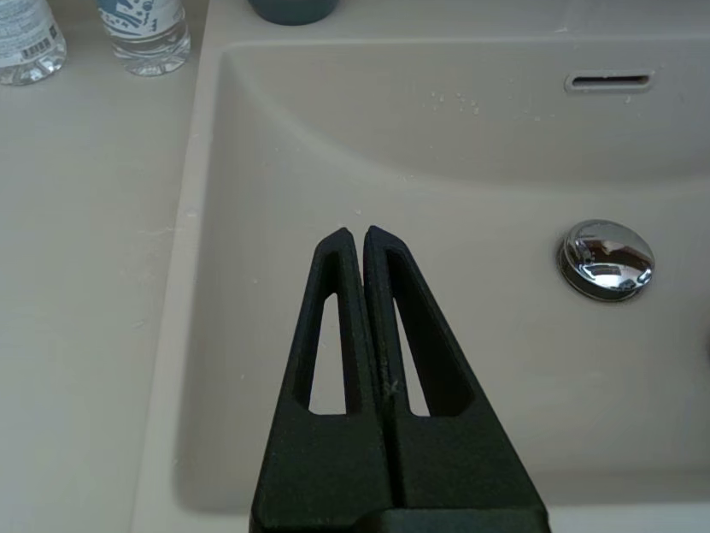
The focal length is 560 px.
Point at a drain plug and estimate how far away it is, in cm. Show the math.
Location: (605, 259)
Opposite edges: (563, 238), (646, 284)
Span in pixels = √((646 − 563)² + (284 − 238)²) = 95 px
Real span ≈ 6.8 cm
Depth = focal length × real span / span in pixels = 560 × 6.8 / 95 = 40.1 cm
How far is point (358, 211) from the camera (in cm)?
45.1
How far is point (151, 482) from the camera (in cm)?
22.2
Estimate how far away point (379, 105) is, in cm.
43.0
